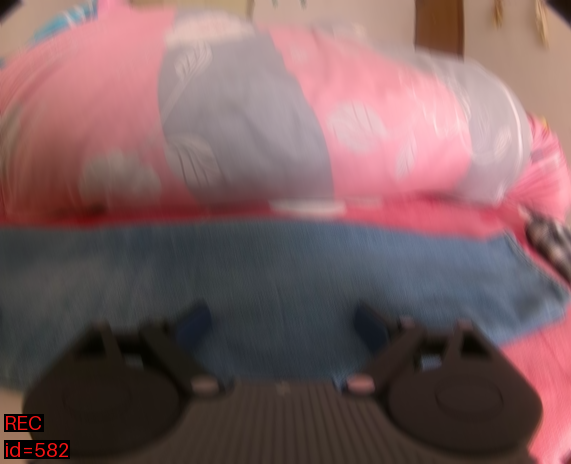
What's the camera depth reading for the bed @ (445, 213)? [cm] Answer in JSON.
{"estimate_cm": 35}
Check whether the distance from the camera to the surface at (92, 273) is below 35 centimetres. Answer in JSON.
{"estimate": true}
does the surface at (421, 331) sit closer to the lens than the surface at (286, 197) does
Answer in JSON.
{"estimate": true}
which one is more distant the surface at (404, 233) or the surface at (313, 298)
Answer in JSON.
{"estimate": "surface at (404, 233)"}
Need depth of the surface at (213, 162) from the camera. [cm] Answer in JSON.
{"estimate_cm": 23}
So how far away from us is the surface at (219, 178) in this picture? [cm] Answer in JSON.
{"estimate_cm": 24}
